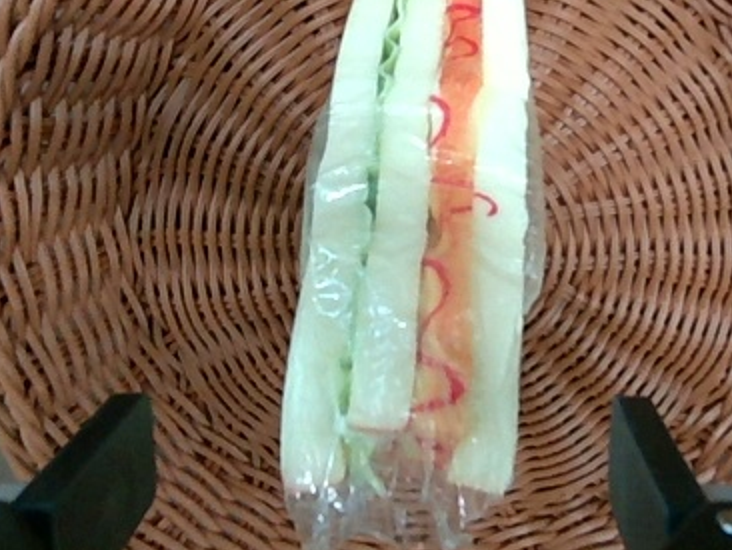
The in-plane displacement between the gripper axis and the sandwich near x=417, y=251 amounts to 1 cm to the right and 3 cm up.
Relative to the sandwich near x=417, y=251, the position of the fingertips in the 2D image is lower.
